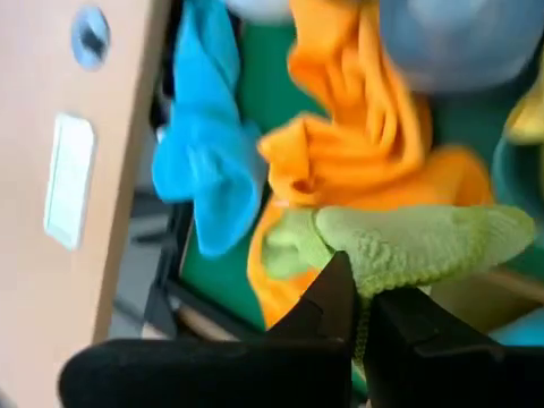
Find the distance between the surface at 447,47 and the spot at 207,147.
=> Approx. 25.2cm.
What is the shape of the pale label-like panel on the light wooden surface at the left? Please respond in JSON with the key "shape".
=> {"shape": "rectangle with rounded corners"}
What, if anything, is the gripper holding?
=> The gripper is holding a light green cloth between its black fingers.
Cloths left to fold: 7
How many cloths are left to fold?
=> 7 cloths
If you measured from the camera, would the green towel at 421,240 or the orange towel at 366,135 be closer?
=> The green towel.
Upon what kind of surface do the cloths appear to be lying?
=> The cloths appear to be lying on a dark green surface beside a light wooden panel.
